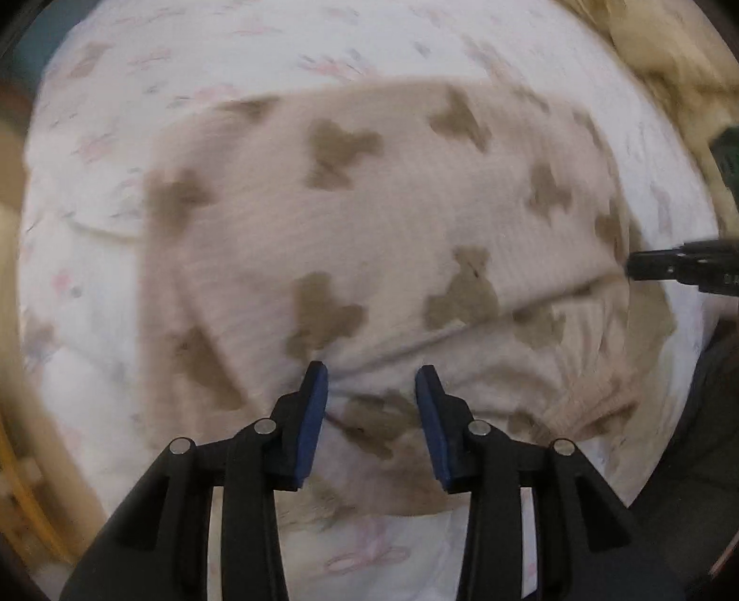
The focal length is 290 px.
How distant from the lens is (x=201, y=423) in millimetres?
115

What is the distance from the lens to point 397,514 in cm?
11.8

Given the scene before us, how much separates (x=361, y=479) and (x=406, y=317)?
0.262 ft

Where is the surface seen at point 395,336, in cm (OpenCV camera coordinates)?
(1.1, 1.6, 12.7)

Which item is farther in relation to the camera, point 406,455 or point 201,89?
point 201,89

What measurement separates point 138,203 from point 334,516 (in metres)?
0.210

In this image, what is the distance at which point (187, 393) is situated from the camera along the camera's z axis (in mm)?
118

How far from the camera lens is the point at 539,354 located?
0.439 feet

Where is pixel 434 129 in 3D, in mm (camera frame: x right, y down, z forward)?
(38, -99, 145)

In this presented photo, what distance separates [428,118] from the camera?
14.5 centimetres

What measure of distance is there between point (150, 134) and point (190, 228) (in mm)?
99

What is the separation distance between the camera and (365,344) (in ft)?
0.414

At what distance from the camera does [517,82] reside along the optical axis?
188 millimetres

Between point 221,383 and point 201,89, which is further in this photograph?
point 201,89

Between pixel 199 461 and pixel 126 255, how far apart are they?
0.135 m

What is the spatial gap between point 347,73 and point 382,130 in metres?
0.075

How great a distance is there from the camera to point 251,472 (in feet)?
0.199

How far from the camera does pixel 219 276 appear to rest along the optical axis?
0.124 m

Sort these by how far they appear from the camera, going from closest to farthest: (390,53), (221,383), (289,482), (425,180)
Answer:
(289,482) < (221,383) < (425,180) < (390,53)

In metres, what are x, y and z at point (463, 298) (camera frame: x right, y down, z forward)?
(0.045, -0.001, 0.133)

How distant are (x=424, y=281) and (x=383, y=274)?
19mm

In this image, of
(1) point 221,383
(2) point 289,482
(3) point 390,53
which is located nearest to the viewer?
(2) point 289,482

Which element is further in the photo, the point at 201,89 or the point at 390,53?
the point at 390,53
